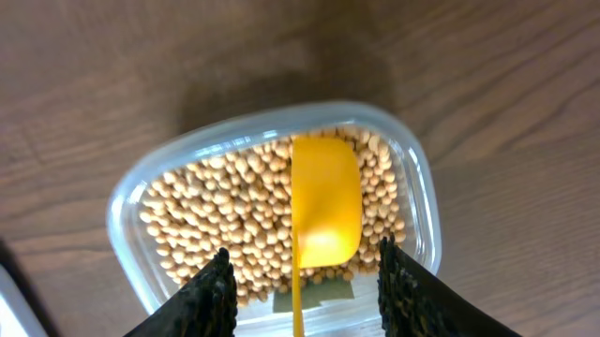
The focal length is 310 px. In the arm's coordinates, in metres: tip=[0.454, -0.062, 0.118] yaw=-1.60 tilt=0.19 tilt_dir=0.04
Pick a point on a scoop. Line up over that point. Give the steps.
Scoop: at (325, 174)
Where the gripper would land: (298, 231)
Error right in the image ≈ 0.011 m
Error up in the image ≈ 0.022 m
Image right, in the arm's axes = (cos(yaw), sin(yaw)) = (cos(-1.60), sin(-1.60)) = (-0.029, -1.000)
Image up, in the arm's axes = (-sin(yaw), cos(yaw)) = (1.000, -0.029)
Move = error right × image right + error up × image up = 0.011 × (-0.029, -1.000) + 0.022 × (1.000, -0.029) = (0.022, -0.012) m
Target = tip + move = (0.454, -0.062) + (0.022, -0.012) = (0.476, -0.074) m
Length of the move = √(0.022² + (-0.012)²) = 0.025 m
Already lined up (within 0.02 m)? 0.025 ≥ 0.02, so no
